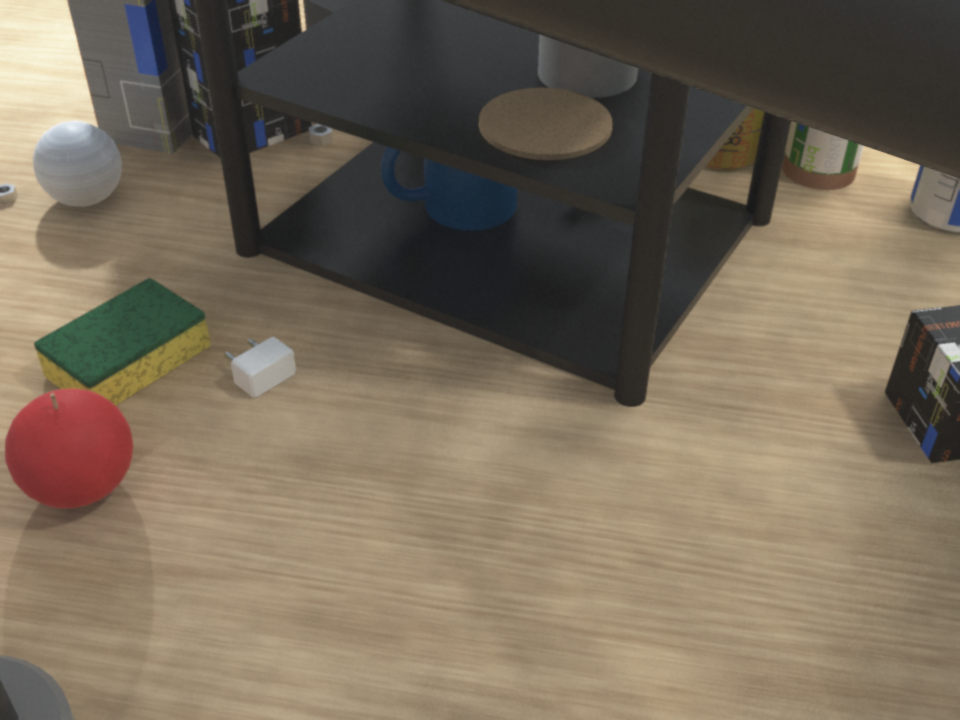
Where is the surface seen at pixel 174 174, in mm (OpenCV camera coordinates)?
(-257, -156, 950)

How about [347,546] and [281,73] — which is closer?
[347,546]

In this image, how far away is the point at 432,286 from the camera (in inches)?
32.29

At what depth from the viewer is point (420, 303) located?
0.805 meters

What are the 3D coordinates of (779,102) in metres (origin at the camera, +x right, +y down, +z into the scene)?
(0.070, -0.060, 0.263)

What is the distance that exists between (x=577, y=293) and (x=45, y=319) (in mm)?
380

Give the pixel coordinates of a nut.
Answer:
[320,135]

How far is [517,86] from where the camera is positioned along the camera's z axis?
2.536 ft

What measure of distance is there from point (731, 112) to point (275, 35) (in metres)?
0.395

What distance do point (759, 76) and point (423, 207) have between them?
65.6 centimetres

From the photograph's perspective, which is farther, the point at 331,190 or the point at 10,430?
the point at 331,190

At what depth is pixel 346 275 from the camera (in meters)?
0.829

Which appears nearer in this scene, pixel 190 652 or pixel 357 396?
pixel 190 652

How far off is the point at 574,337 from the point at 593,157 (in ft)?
0.437

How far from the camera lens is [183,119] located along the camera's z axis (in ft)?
3.211

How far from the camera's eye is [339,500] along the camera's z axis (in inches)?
26.70

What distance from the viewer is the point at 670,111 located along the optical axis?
598 millimetres

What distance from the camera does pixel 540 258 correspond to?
2.778 feet

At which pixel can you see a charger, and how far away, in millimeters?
(262, 366), 735 millimeters
